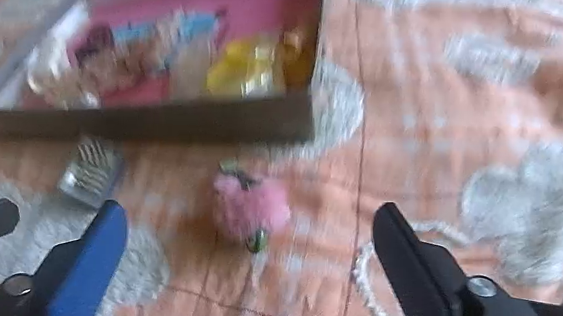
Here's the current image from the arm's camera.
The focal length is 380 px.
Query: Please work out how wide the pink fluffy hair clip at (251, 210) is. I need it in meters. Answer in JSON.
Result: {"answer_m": 0.039}
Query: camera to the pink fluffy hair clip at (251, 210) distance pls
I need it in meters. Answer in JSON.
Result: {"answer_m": 0.181}
